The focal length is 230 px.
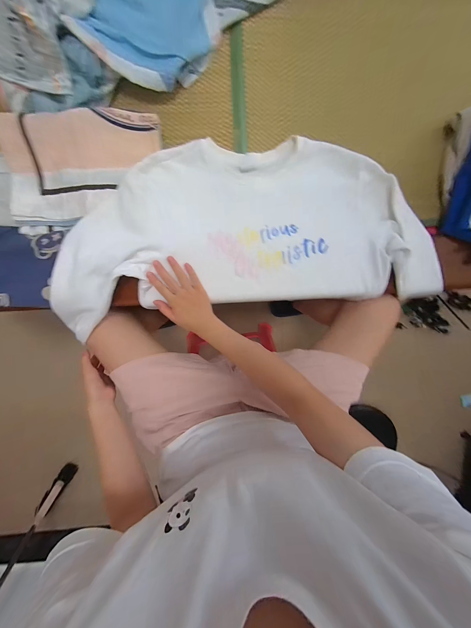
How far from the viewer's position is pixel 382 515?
0.635ft

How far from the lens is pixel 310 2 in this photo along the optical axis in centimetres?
42.1

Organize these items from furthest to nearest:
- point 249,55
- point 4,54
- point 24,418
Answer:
1. point 24,418
2. point 249,55
3. point 4,54

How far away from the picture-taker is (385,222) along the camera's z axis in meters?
0.459

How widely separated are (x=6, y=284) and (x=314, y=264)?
613mm

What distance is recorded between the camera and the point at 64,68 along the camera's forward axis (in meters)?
0.375

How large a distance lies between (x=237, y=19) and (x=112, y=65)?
244 mm

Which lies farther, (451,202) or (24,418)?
(24,418)

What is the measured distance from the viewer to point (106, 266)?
0.422 metres

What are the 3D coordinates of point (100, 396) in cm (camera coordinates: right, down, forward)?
(-25.8, 15.8, 43.7)

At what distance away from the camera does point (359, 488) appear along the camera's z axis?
0.220 m

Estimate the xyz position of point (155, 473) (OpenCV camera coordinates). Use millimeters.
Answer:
(-148, 295, 421)

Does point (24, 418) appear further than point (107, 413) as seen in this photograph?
Yes

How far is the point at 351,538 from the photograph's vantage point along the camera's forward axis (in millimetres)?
186

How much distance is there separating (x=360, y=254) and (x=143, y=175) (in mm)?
445

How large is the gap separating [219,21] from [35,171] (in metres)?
0.430

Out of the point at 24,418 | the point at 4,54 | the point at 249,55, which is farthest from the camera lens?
the point at 24,418

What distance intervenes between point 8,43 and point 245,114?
1.231 feet

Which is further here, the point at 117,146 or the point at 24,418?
the point at 24,418

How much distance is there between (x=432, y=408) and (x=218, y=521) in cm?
139.8

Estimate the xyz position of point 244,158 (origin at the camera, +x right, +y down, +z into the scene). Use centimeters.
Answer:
(1.9, -31.0, 45.6)

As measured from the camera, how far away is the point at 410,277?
469mm

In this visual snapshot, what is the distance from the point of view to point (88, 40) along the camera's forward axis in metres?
0.371
